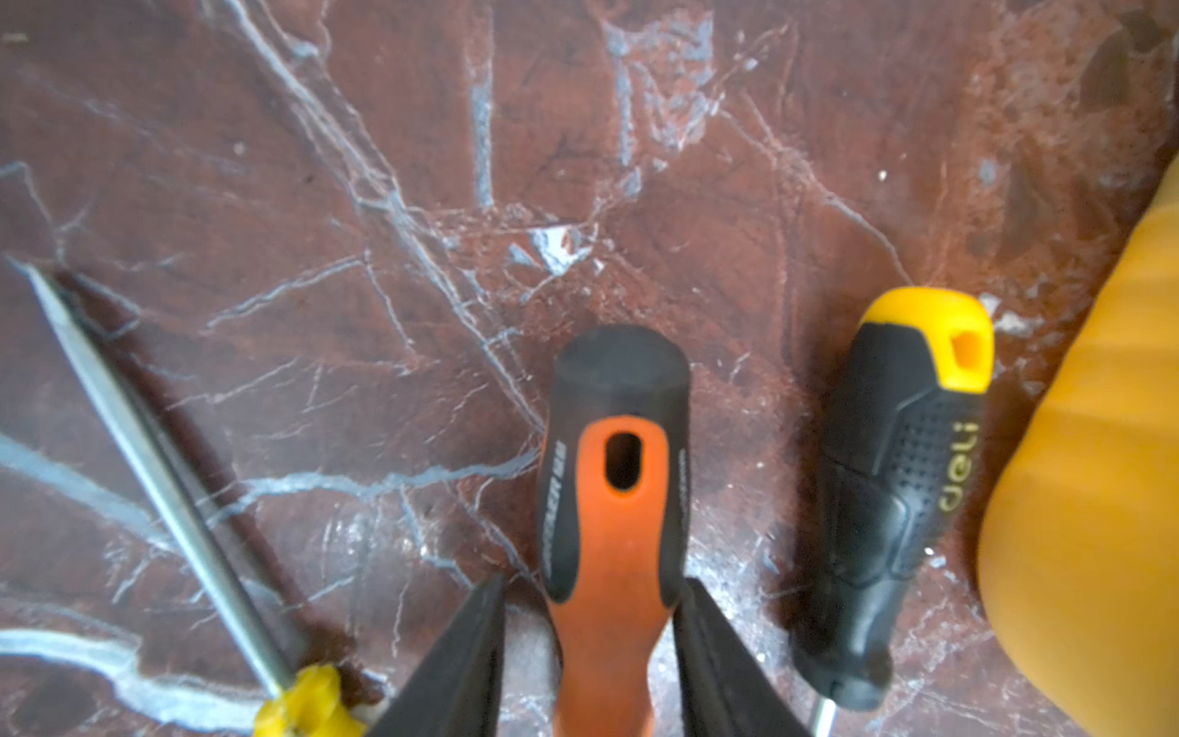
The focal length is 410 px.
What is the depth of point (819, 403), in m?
0.102
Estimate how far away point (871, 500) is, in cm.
8.4
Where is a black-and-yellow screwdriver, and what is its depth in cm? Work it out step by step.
Pixel: (894, 510)
Opposite edges: (841, 707), (936, 289)
Apparent size = √((936 - 841)² + (707 - 289)²) = 429 px
Actual size ≈ 8.6 cm
Depth = focal length × actual size / apparent size = 410 × 8.6 / 429 = 8.2 cm
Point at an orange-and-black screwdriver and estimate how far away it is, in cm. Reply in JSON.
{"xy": [616, 498], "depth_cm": 6.7}
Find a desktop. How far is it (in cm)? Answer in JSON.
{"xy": [287, 160], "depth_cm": 8.3}
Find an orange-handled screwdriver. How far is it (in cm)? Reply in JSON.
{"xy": [613, 542], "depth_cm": 6.8}
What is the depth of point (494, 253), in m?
0.090
